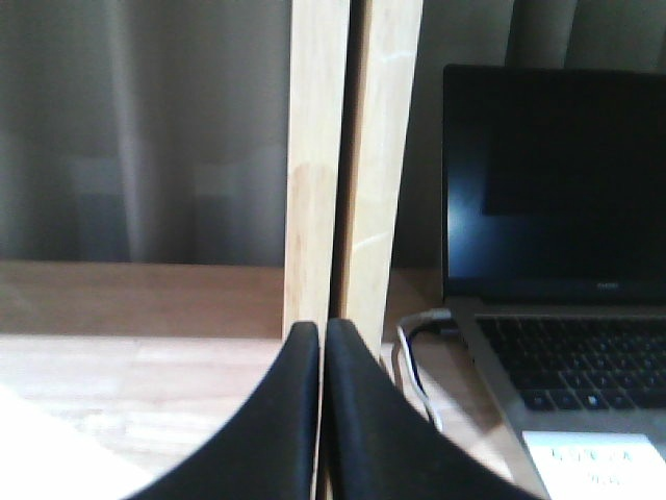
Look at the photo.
Along the approach axis only, how far from the fingertips to the laptop @ x=551, y=260 (mm)? Reply in plain English.
=> The axial distance from the jaws to the laptop @ x=551, y=260 is 317 mm.
lateral delta fingertips to the laptop @ x=551, y=260
Answer in mm. Reply in plain English.
=> In the left-right direction, the laptop @ x=551, y=260 is displaced from the claw by 214 mm to the right.
